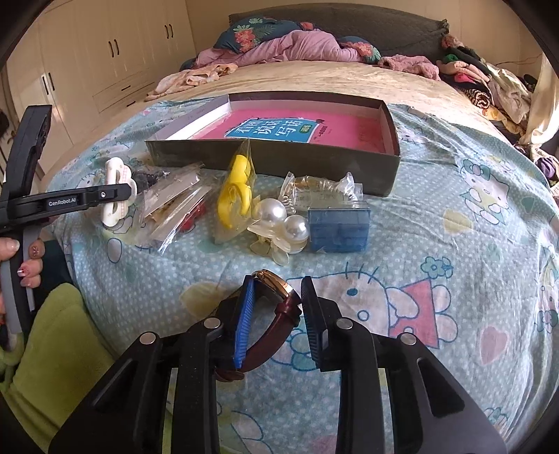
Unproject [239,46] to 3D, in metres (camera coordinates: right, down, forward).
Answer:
(-0.252, -1.208, 1.016)

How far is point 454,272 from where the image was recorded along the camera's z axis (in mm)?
118

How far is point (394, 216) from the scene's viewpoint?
0.528 ft

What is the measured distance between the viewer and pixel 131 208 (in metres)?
0.21

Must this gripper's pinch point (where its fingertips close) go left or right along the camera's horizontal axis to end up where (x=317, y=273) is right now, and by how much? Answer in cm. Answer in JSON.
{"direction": "right", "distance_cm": 2.6}

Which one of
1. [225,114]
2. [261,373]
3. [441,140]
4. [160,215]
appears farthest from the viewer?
[225,114]

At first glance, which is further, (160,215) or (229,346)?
(160,215)

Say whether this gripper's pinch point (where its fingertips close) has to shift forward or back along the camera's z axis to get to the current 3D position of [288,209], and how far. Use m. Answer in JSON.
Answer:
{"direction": "forward", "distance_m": 0.031}

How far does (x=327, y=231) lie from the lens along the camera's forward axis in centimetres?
14.2

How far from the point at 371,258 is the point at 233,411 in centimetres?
13.9

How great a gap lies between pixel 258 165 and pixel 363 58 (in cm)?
148.4

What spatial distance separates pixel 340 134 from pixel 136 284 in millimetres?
287

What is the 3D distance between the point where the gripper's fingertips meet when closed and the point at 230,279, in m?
0.04

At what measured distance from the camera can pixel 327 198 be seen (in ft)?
0.54

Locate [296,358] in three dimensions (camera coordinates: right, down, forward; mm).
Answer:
(11, 75, 108)

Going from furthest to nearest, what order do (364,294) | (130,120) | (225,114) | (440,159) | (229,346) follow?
(130,120) → (225,114) → (440,159) → (364,294) → (229,346)

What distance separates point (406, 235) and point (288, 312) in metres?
0.11

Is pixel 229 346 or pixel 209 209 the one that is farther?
pixel 209 209

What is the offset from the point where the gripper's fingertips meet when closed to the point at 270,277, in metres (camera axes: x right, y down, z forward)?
(-0.005, -0.010, -0.015)

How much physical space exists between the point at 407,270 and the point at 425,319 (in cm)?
3.9

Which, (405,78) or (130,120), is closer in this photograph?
(130,120)

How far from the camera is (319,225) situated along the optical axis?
14.0cm

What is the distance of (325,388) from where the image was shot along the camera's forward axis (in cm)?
9.3

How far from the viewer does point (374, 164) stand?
15.5 cm

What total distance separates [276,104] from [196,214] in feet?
0.93

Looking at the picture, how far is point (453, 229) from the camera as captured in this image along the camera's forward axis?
0.456 ft

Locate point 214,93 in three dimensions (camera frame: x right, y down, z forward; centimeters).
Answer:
(-19.0, -41.0, 53.3)
